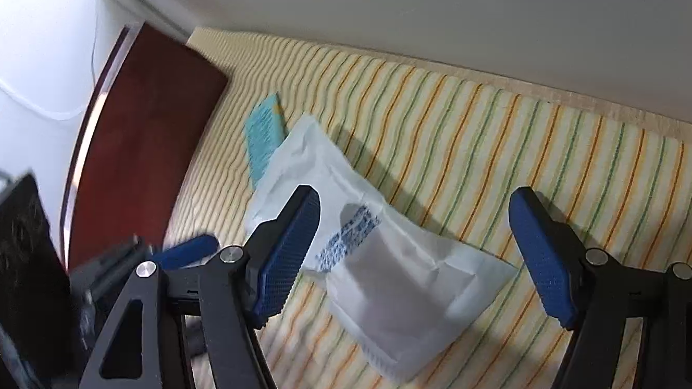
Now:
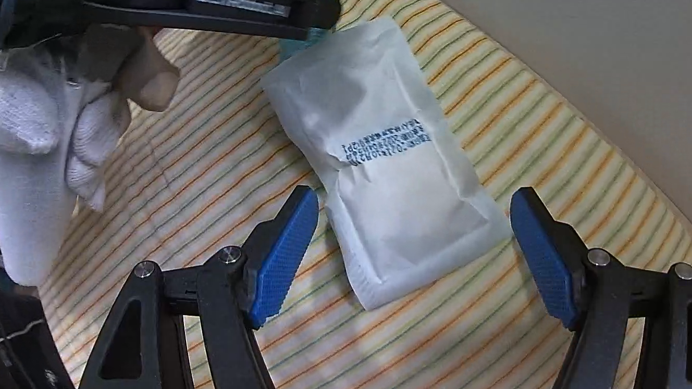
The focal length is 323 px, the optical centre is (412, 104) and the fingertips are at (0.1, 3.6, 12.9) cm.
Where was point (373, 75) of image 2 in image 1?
[316, 178]
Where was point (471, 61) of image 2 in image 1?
[406, 105]
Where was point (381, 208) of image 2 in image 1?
[365, 302]
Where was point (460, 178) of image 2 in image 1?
[429, 245]
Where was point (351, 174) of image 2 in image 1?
[331, 280]
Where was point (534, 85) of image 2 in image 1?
[479, 95]
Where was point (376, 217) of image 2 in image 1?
[365, 311]
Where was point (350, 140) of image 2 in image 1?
[320, 248]
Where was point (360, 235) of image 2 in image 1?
[362, 329]
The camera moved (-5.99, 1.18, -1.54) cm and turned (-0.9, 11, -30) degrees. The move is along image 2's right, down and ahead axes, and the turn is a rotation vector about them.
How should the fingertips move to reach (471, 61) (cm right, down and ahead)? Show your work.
In image 1: (406, 105)
Lens distortion: small
Without the rotation = (406, 105) rotated by (0.9, -11, 30) degrees = (347, 81)
Parallax in x = 347 − 471 = -124 px
Pixels from centre = 347 − 412 = -65 px
Depth = (focal length × move right − pixels from centre × move ahead) ÷ parallax = (323 × (-5.99) − (-65) × (-1.54)) ÷ (-124) = (-1934.77 − 100.1) ÷ (-124) = -2034.87 ÷ (-124) = 16.4 cm
Right of the camera = (x − centre x) × depth ÷ focal length = (471 − 412) × 16.4 ÷ 323 = 3.0 cm
Down from the camera = (y − centre y) × depth ÷ focal length = (61 − 104) × 16.4 ÷ 323 = -2.2 cm
From the fingertips = (right, down, depth) − fingertips = (3.0, -2.2, 16.4) − (0.1, 3.6, 12.9) = (2.9, -5.8, 3.5) cm
Between the fingers? no
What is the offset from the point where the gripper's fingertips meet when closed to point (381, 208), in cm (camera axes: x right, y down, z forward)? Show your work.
In image 1: (365, 302)
Lens distortion: too large to triangulate
Depth ≈ 11.1 cm
Right of the camera = (x − centre x) × depth ÷ focal length = (381 − 412) × 11.1 ÷ 323 = -1.1 cm
Down from the camera = (y − centre y) × depth ÷ focal length = (208 − 104) × 11.1 ÷ 323 = 3.6 cm
From the fingertips = (right, down, depth) − fingertips = (-1.1, 3.6, 11.1) − (0.1, 3.6, 12.9) = (-1.2, 0.0, -1.8) cm
Between the fingers? yes
